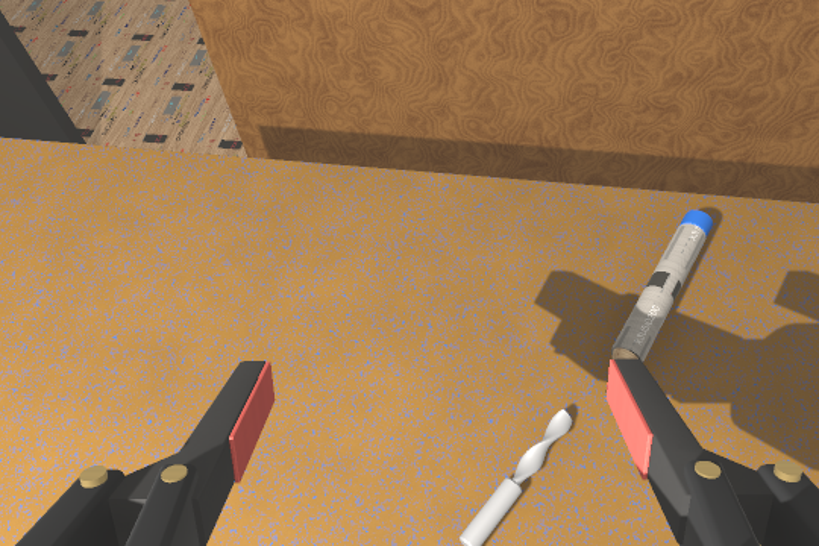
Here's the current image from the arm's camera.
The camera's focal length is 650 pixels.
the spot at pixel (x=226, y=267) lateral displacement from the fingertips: 10.9 cm to the left
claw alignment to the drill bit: 2.9 cm to the right and 8.6 cm down
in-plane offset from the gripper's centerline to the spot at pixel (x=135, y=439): 13.2 cm to the left and 8.3 cm down
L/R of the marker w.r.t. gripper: right
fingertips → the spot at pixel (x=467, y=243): 17.6 cm
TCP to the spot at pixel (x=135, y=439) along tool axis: 9.1 cm
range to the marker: 30.3 cm
